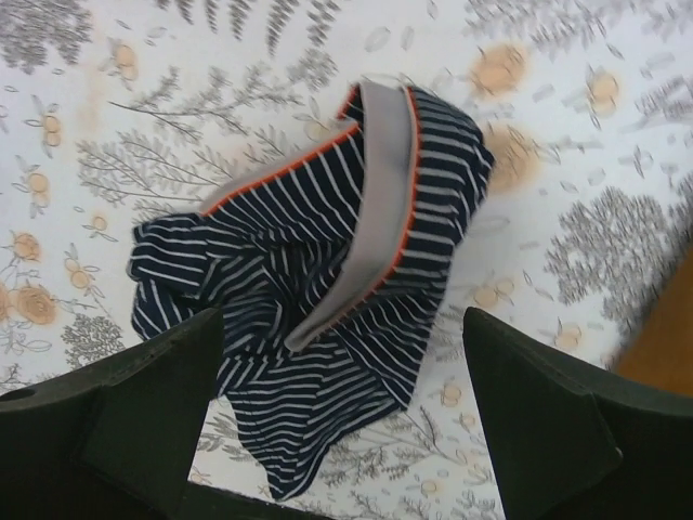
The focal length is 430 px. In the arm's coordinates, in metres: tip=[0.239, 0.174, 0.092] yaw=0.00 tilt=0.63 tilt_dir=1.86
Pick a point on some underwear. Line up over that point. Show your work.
Underwear: pixel (325, 249)
Where the gripper would land: (353, 300)
Offset right in the picture ≈ -0.018 m
Offset up in the picture ≈ 0.014 m
Picture right, in the arm's axes = (cos(yaw), sin(yaw)) = (cos(0.00), sin(0.00)) = (1.000, 0.000)
Picture up, in the arm's axes = (-sin(yaw), cos(yaw)) = (0.000, 1.000)
Move = offset right × picture right + offset up × picture up = -0.018 × (1.000, 0.000) + 0.014 × (0.000, 1.000) = (-0.018, 0.014) m
Goal = tip + move = (0.239, 0.174) + (-0.018, 0.014) = (0.221, 0.188) m
Distance to move = √((-0.018)² + 0.014²) = 0.023 m
Lined up to begin with (within 0.02 m)? 0.023 ≥ 0.02, so no
